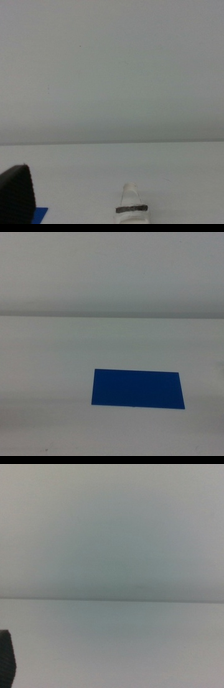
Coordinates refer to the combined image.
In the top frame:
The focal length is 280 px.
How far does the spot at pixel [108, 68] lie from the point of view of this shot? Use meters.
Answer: approx. 0.619 meters
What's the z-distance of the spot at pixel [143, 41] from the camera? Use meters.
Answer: approx. 0.594 meters
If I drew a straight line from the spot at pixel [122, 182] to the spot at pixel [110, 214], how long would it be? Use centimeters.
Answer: approx. 8.1 centimeters
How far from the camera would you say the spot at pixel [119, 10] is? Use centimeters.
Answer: approx. 57.7 centimeters
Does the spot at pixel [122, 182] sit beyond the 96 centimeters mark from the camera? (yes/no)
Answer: no
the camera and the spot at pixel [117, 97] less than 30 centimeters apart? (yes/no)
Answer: no
